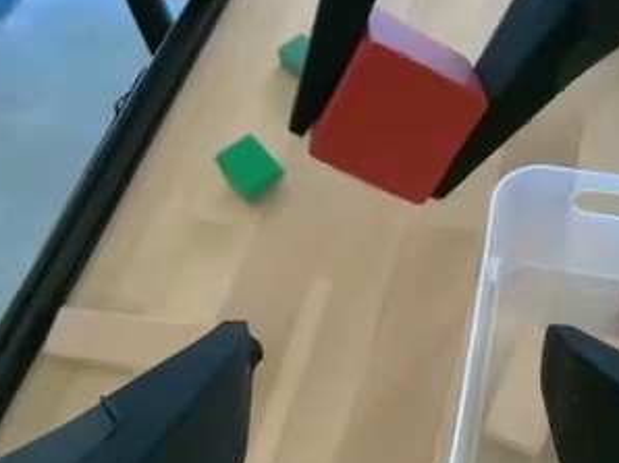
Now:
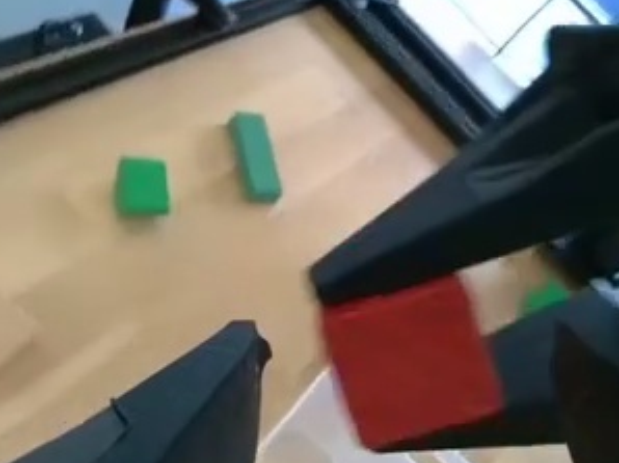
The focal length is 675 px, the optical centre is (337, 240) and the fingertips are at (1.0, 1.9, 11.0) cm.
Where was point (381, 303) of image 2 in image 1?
[338, 91]
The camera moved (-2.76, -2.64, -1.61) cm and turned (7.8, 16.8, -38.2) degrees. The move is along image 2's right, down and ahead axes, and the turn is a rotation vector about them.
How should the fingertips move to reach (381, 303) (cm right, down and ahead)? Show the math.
In image 1: (338, 91)
Lens distortion: small
Corrected for the turn = (338, 91) rotated by (-7.8, -16.8, 38.2) degrees = (216, 145)
Parallax in x = 216 − 381 = -165 px
Pixels from centre = 216 − 337 = -121 px
Depth = (focal length × move right − pixels from centre × move ahead) ÷ parallax = (675 × (-2.76) − (-121) × (-1.61)) ÷ (-165) = (-1863 − 194.81) ÷ (-165) = -2057.81 ÷ (-165) = 12.5 cm
Right of the camera = (x − centre x) × depth ÷ focal length = (381 − 337) × 12.5 ÷ 675 = 0.8 cm
Down from the camera = (y − centre y) × depth ÷ focal length = (303 − 240) × 12.5 ÷ 675 = 1.2 cm
From the fingertips = (right, down, depth) − fingertips = (0.8, 1.2, 12.5) − (1.0, 1.9, 11.0) = (-0.2, -0.7, 1.5) cm
Would the fingertips close on that exact spot? no
